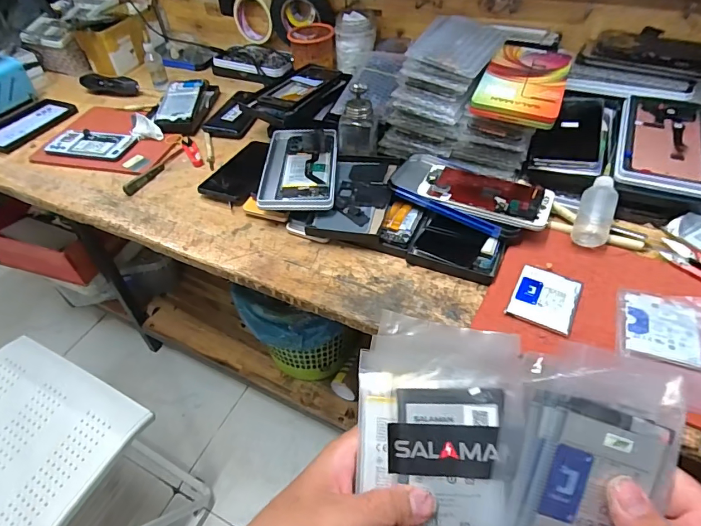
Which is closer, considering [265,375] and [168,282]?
[265,375]

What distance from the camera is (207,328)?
3.624 ft

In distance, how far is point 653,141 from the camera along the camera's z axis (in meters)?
0.580

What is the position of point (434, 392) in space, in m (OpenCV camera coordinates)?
(0.051, 0.082, 0.270)

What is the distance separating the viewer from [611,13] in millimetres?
667

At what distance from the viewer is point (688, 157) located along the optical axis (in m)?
0.555

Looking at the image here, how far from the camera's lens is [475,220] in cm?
53.7

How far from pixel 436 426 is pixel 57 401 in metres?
0.718

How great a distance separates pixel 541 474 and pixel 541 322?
245 mm

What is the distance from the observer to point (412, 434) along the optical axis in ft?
0.865

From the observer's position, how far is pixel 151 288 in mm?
1158

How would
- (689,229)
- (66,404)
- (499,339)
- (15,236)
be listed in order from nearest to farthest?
(499,339), (689,229), (66,404), (15,236)

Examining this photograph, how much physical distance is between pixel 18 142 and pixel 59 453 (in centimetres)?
54.2

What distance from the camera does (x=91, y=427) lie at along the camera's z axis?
0.654m

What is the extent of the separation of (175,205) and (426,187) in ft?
1.169

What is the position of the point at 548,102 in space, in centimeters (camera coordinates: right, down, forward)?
(23.4, -19.1, 55.1)

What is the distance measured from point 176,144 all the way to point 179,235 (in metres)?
0.232

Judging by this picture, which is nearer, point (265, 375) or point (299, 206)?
point (299, 206)

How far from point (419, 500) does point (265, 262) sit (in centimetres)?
35.1

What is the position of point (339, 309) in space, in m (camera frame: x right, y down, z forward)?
(-0.015, 0.054, 0.480)

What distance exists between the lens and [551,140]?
0.689 m

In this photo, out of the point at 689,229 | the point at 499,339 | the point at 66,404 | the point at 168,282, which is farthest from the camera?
the point at 168,282

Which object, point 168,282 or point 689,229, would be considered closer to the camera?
point 689,229
